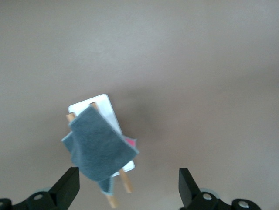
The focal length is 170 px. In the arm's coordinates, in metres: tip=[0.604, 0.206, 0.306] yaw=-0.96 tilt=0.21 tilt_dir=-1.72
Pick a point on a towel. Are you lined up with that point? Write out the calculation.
Towel: at (98, 147)
Going straight down, the gripper lands at: (119, 103)
Offset right in the image: about -0.049 m
Offset up in the image: about -0.058 m
Image right, in the arm's axes = (cos(yaw), sin(yaw)) = (cos(-0.96), sin(-0.96)) = (0.574, -0.819)
Image up, in the arm's axes = (-sin(yaw), cos(yaw)) = (0.819, 0.574)
Move = offset right * image right + offset up * image up = -0.049 * (0.574, -0.819) + (-0.058) * (0.819, 0.574) = (-0.076, 0.007) m
Target = tip + move = (0.604, 0.206) + (-0.076, 0.007) = (0.528, 0.213) m
Length of the move = sqrt((-0.076)^2 + 0.007^2) = 0.076 m
Lined up (within 0.02 m)? 0.076 >= 0.02, so no
